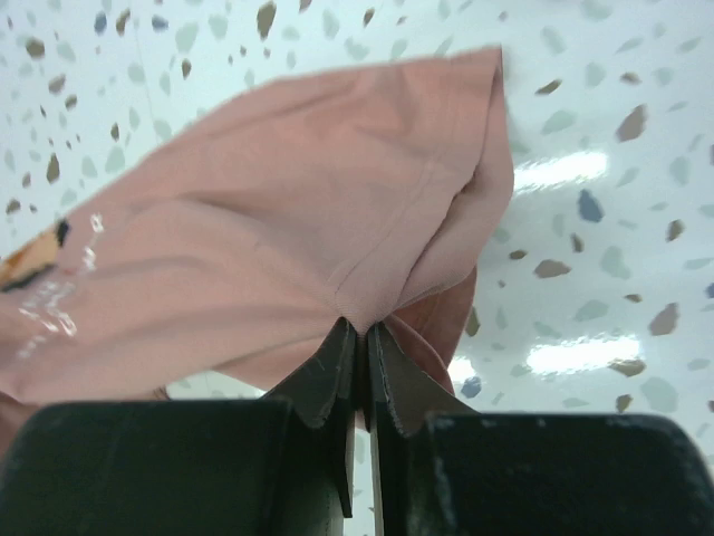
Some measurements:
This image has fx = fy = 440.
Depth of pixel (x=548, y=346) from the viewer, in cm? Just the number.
28.3
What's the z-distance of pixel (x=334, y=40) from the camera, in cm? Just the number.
30.2
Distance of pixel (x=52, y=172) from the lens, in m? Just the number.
0.375
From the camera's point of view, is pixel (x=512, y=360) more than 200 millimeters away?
Yes.
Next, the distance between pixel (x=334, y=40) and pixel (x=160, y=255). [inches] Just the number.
7.6
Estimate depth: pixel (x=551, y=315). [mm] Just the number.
280
